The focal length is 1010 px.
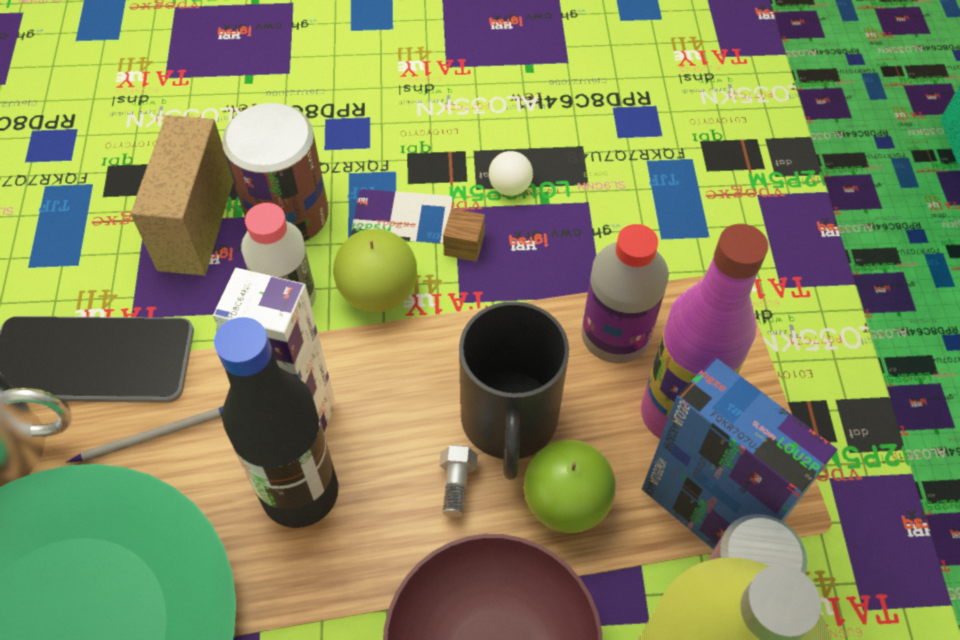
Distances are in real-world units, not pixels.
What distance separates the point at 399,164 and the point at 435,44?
0.527 ft

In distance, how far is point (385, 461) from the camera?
789mm

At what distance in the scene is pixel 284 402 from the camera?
2.056 feet

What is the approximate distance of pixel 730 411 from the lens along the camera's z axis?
63.7cm

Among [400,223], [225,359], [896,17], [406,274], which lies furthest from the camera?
[896,17]

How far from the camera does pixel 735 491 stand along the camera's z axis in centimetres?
66.8

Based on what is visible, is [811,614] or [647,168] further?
[647,168]

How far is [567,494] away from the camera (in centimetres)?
71.3

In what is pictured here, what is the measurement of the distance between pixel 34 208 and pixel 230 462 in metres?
0.326

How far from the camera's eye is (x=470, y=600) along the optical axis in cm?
72.8

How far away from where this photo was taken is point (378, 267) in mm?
810

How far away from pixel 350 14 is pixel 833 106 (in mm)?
1474

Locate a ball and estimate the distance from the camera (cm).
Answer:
(510, 173), 89.6 cm

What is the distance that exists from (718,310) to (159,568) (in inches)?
17.30

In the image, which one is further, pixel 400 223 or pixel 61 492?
pixel 400 223

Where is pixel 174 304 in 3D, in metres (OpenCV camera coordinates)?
(-0.261, -0.013, 0.865)

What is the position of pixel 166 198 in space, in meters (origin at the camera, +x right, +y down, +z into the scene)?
(-0.254, -0.099, 0.819)

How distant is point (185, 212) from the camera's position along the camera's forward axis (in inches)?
32.10
